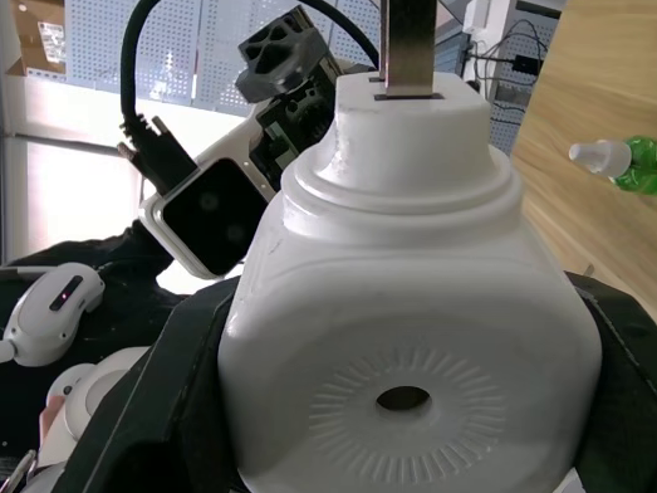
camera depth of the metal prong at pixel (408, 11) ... 7 cm.
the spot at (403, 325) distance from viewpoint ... 7 cm.
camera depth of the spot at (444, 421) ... 8 cm.
